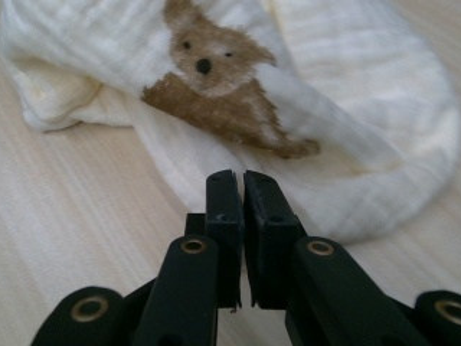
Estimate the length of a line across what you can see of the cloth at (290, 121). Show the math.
Real span ≈ 18.5 cm
Edge pixels: (26, 121), (458, 121)
Span in the image = 458 - 26 = 432 px
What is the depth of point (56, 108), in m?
0.127
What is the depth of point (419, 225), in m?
0.119
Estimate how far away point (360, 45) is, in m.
0.133
